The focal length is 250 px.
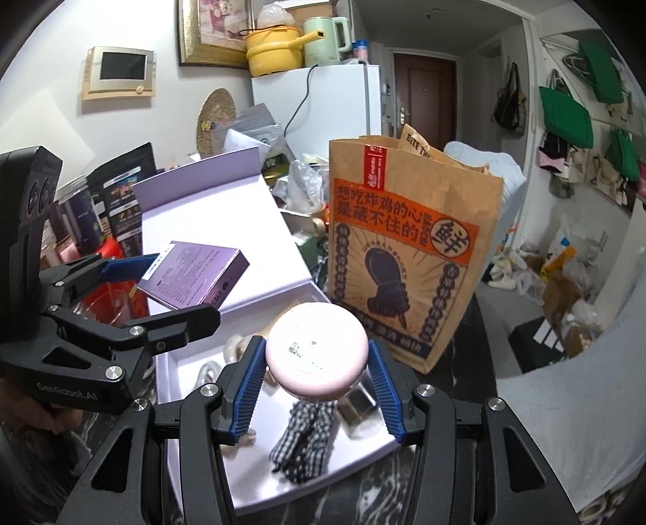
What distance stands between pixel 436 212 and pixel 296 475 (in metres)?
0.243

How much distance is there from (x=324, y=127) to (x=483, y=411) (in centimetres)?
97.6

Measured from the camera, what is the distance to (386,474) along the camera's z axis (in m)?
0.175

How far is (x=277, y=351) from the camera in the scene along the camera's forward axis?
0.351 feet

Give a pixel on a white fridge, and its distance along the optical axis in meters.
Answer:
(327,108), 0.776 meters

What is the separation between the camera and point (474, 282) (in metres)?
0.179

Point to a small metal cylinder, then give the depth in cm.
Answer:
(359, 408), 20.7 cm

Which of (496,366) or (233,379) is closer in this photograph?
(233,379)

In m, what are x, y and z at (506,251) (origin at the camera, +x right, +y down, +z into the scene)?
(1.426, -0.181, 1.485)

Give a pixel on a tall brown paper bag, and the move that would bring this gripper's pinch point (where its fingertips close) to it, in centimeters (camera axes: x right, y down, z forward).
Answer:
(408, 258), offset (7.9, -5.2, 8.2)

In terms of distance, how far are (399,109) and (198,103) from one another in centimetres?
322.0

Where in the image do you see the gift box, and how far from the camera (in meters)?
(183, 367), 0.282 meters

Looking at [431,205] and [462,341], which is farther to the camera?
[462,341]

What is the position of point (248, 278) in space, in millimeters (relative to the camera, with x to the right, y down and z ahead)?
(-90, 4, 311)

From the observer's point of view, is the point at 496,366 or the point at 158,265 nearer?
the point at 158,265

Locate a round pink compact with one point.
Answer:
(317,359)

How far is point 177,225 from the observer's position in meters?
0.330

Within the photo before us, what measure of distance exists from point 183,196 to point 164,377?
0.283 meters

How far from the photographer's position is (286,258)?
332mm

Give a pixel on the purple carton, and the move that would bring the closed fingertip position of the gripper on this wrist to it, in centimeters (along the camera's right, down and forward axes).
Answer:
(194, 278), offset (-7.5, -3.5, 0.7)

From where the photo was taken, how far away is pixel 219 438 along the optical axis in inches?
2.44

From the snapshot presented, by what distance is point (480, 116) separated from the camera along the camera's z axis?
1.873 m

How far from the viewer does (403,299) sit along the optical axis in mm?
234
